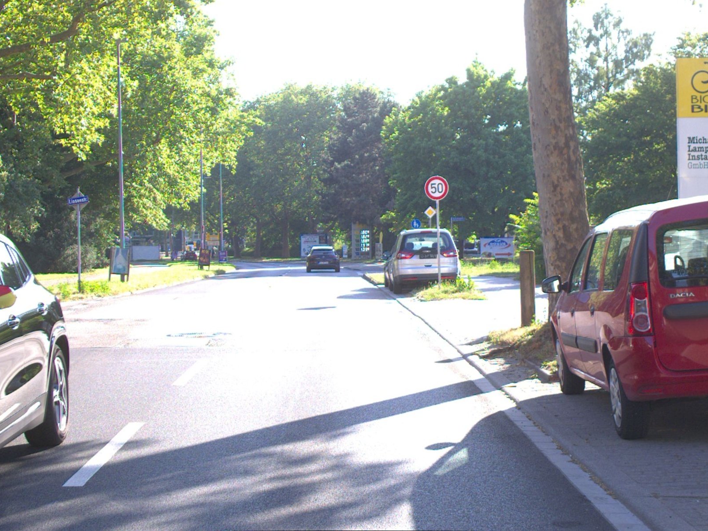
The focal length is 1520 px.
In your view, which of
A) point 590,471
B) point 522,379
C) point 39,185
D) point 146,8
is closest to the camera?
point 590,471

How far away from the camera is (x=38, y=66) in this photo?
51.6 meters

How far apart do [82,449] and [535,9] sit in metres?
8.70

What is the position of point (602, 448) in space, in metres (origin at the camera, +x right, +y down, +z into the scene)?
(1.70, 1.24, 10.39)

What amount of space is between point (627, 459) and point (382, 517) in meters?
2.41

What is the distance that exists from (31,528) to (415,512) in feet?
6.72

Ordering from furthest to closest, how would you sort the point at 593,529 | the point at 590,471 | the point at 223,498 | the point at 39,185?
the point at 39,185 → the point at 590,471 → the point at 223,498 → the point at 593,529

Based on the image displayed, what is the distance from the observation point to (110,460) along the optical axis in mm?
9938

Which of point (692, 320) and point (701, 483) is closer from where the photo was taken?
point (701, 483)

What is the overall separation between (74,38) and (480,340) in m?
27.7

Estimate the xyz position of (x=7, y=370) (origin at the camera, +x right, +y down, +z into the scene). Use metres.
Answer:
(-2.01, 0.60, 8.77)

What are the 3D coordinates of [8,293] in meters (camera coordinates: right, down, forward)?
(-2.08, 0.17, 9.12)

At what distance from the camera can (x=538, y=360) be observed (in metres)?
16.5

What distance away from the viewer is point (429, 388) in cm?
1449

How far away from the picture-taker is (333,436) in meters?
11.2

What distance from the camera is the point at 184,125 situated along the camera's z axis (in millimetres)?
71088

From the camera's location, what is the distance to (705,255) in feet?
33.1

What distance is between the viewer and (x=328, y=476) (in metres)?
9.36

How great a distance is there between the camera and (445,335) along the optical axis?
73.6ft

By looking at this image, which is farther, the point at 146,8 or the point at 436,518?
the point at 146,8

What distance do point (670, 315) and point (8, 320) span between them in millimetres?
4282

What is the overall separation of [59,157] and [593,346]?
65972mm
